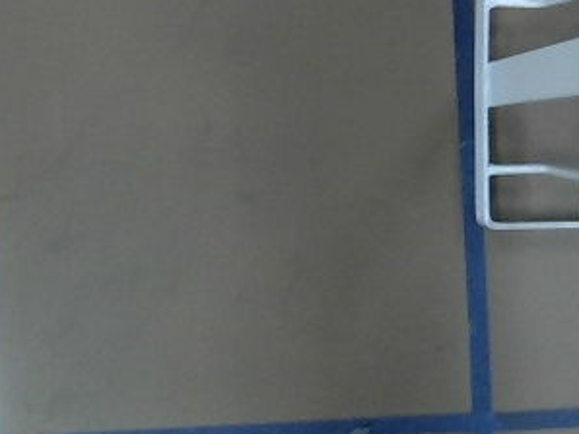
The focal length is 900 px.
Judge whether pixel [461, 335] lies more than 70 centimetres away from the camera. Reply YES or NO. NO
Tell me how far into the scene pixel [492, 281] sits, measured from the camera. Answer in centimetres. 44.0 centimetres
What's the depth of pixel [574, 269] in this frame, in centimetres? 44.3 centimetres
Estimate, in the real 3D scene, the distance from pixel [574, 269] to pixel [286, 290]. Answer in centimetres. 13.8 centimetres
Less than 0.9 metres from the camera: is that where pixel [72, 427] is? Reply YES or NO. YES
